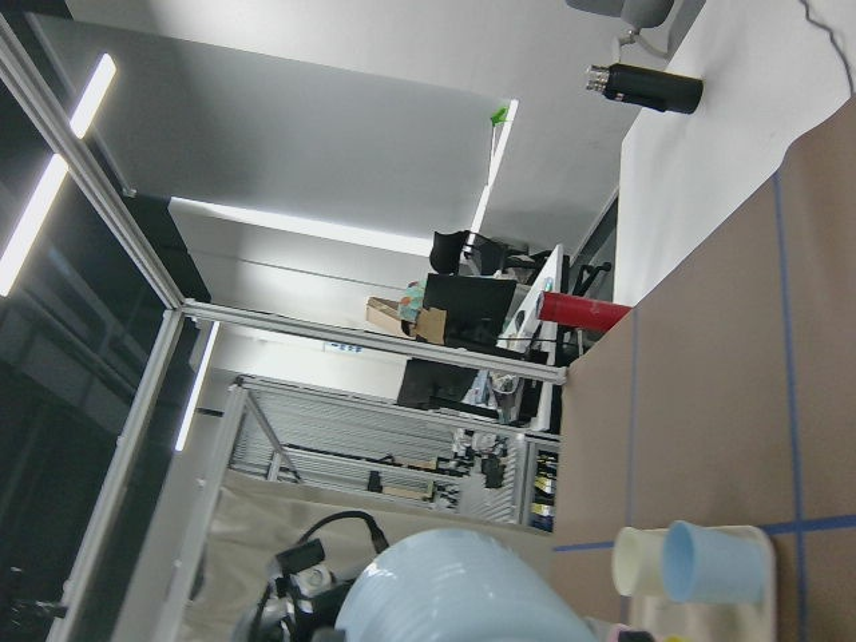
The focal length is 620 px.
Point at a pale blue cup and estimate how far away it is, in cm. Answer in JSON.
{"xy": [714, 567], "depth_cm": 57.8}
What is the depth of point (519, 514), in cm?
190.0
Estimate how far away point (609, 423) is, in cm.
112.1
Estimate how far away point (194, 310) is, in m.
1.390
